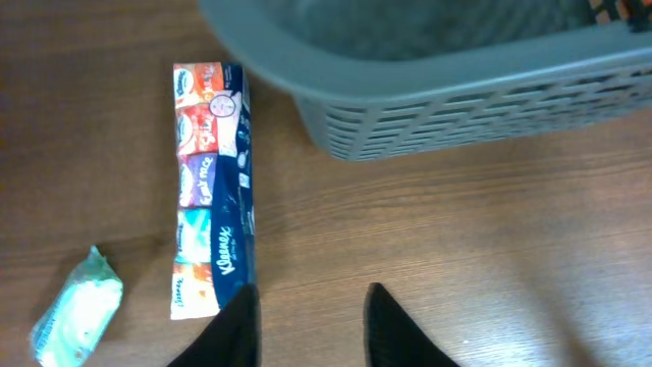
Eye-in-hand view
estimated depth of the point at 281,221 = 384 mm.
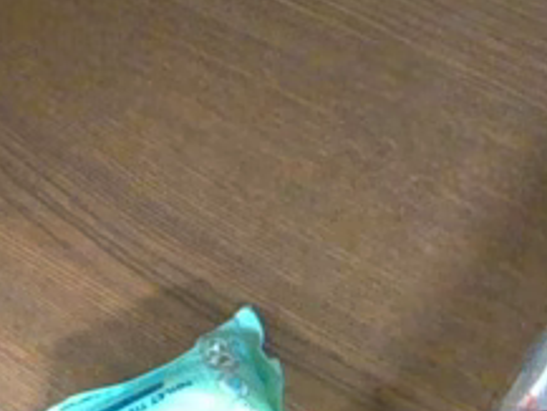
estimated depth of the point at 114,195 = 410 mm.
